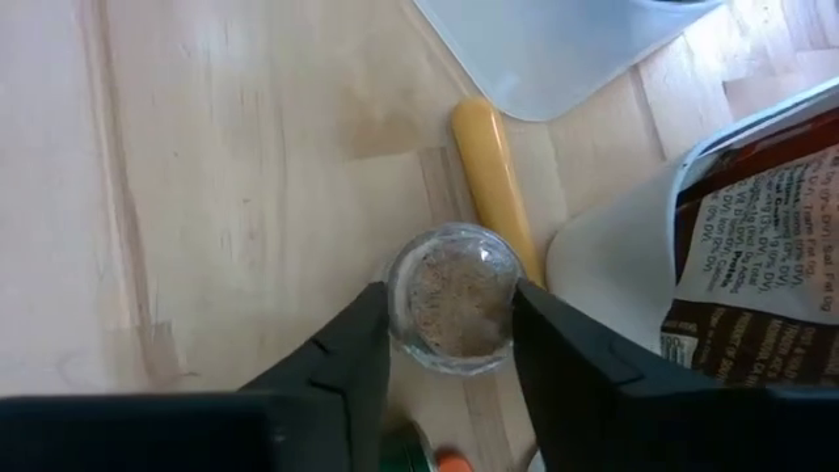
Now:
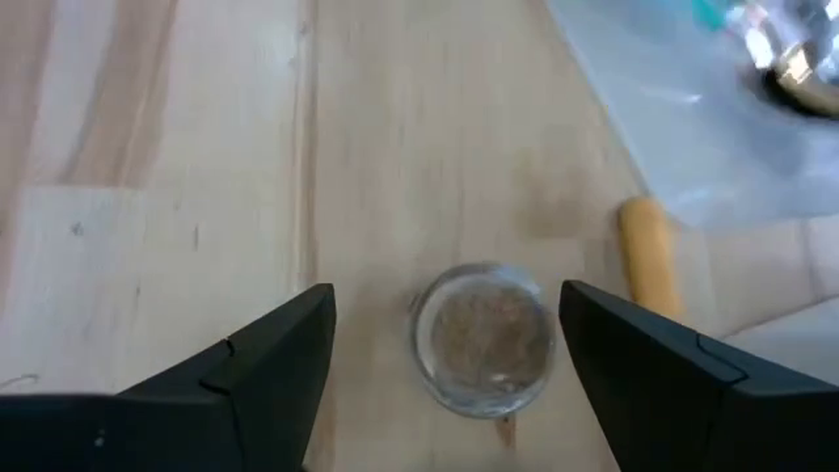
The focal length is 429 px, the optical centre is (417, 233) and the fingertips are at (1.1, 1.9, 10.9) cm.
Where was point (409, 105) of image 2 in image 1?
[213, 37]
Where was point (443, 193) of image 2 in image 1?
[262, 127]
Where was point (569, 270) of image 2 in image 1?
[409, 183]
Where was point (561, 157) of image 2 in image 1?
[384, 71]
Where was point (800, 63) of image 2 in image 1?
out of view
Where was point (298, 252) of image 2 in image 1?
[113, 212]
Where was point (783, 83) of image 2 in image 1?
out of view
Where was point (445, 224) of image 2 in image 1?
[268, 159]
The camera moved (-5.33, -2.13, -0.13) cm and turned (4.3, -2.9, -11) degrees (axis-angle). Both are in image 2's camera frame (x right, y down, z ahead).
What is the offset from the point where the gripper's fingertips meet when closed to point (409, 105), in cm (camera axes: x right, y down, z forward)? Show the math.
In image 1: (213, 37)
Lens distortion: small
Without the rotation = (213, 37) rotated by (-4.3, 2.9, 11) degrees = (281, 47)
Shift in x = 281 − 409 = -128 px
Pixels from centre = 281 − 417 = -136 px
Depth = (focal length × move right − pixels from centre × move ahead) ÷ shift = (429 × (-5.33) − (-136) × (-0.13)) ÷ (-128) = (-2286.57 − 17.68) ÷ (-128) = -2304.25 ÷ (-128) = 18.0 cm
Right of the camera = (x − centre x) × depth ÷ focal length = (409 − 417) × 18.0 ÷ 429 = -0.3 cm
Down from the camera = (y − centre y) × depth ÷ focal length = (105 − 233) × 18.0 ÷ 429 = -5.4 cm
From the fingertips = (right, down, depth) − fingertips = (-0.3, -5.4, 18.0) − (1.1, 1.9, 10.9) = (-1.4, -7.3, 7.1) cm
If I closed now, would that point be between the fingertips? no
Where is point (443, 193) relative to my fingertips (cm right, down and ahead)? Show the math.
In image 1: (262, 127)
Lens distortion: small
Without the rotation = (262, 127) rotated by (-4.3, 2.9, 11) degrees = (308, 137)
Shift in x = 308 − 443 = -135 px
Pixels from centre = 308 − 417 = -109 px
Depth = (focal length × move right − pixels from centre × move ahead) ÷ shift = (429 × (-5.33) − (-109) × (-0.13)) ÷ (-135) = (-2286.57 − 14.17) ÷ (-135) = -2300.74 ÷ (-135) = 17.0 cm
Right of the camera = (x − centre x) × depth ÷ focal length = (443 − 417) × 17.0 ÷ 429 = 1.0 cm
Down from the camera = (y − centre y) × depth ÷ focal length = (193 − 233) × 17.0 ÷ 429 = -1.6 cm
From the fingertips = (right, down, depth) − fingertips = (1.0, -1.6, 17.0) − (1.1, 1.9, 10.9) = (-0.1, -3.5, 6.1) cm
If I closed now, would that point be between the fingertips? no
